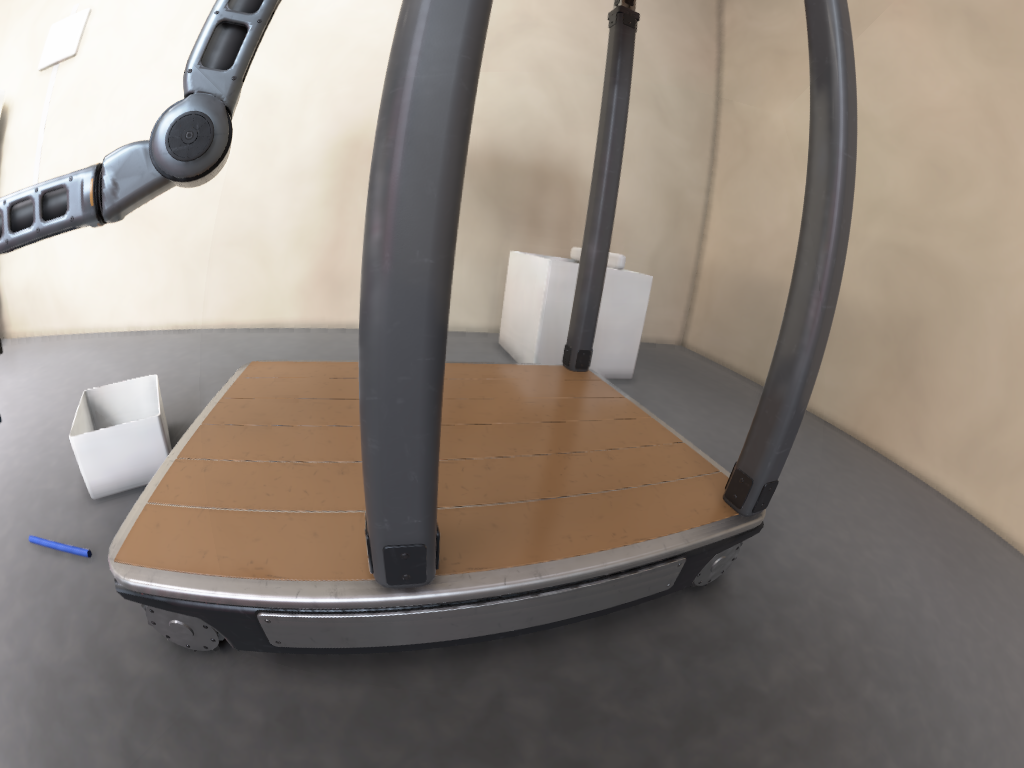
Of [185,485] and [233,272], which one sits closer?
[185,485]

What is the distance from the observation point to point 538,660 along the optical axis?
35.7 cm

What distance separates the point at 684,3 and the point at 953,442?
2.333 m

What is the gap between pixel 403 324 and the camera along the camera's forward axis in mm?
205

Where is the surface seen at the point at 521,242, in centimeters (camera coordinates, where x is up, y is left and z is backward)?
(58.6, -3.9, -157.8)

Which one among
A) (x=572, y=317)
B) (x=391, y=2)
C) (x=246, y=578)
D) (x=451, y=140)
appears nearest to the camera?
(x=451, y=140)

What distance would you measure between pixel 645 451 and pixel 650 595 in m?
0.216

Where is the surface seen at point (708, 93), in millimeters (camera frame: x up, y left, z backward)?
(1529, -1035, -1522)

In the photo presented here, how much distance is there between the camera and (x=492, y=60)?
1233 millimetres

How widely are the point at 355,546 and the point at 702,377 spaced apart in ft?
4.934

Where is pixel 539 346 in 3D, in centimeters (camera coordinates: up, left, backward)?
(11.2, -8.2, -117.8)

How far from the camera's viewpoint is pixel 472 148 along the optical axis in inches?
53.86

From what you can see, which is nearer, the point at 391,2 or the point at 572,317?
the point at 572,317

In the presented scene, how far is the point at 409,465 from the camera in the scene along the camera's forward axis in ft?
0.781

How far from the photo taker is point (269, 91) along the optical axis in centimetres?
102.3

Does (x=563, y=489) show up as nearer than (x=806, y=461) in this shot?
Yes

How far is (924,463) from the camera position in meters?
0.784

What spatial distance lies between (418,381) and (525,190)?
1.505 meters

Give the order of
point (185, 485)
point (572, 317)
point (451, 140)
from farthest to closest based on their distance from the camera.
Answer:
point (572, 317) > point (185, 485) > point (451, 140)

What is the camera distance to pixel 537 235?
158.6cm

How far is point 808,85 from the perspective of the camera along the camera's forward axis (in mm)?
1029

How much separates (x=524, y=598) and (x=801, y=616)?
1.451 ft

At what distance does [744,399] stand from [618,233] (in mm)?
920
